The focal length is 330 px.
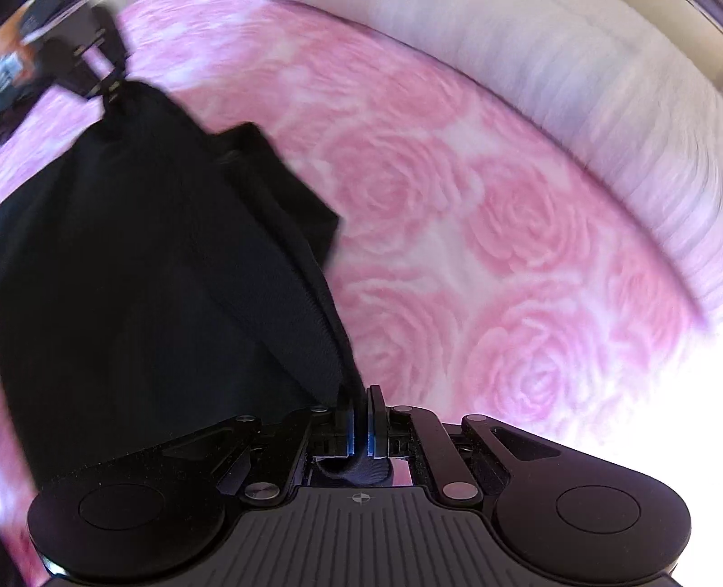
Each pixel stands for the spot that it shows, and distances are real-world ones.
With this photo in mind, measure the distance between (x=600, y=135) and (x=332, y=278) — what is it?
0.902 feet

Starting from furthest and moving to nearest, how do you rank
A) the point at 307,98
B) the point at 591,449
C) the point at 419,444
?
the point at 307,98
the point at 591,449
the point at 419,444

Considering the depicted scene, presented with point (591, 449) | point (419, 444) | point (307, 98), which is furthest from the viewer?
point (307, 98)

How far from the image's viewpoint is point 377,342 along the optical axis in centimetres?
24.5

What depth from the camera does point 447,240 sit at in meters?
0.258

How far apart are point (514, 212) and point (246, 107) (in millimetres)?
290

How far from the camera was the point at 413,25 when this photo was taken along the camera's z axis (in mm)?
266

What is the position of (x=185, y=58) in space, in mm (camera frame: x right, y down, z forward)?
(-243, -372, 343)

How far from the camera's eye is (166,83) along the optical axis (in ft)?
1.081

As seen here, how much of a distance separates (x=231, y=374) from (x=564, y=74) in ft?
1.185

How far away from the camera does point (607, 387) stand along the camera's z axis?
0.224 metres

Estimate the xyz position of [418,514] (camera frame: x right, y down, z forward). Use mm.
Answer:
(11, 35, 51)

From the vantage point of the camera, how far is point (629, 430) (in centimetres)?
21.3

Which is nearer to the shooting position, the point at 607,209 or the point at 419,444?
the point at 419,444

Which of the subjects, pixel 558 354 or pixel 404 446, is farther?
pixel 558 354

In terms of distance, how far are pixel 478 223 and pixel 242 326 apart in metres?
0.200

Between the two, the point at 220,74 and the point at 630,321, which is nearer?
the point at 630,321

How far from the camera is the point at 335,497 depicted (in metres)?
0.056

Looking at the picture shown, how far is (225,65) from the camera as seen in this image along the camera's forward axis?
327 millimetres

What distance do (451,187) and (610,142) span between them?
16.3 cm

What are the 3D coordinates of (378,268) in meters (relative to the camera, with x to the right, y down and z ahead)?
(0.020, -0.033, 0.255)

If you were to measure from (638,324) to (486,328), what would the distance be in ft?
0.543

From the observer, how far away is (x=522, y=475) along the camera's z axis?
57 millimetres
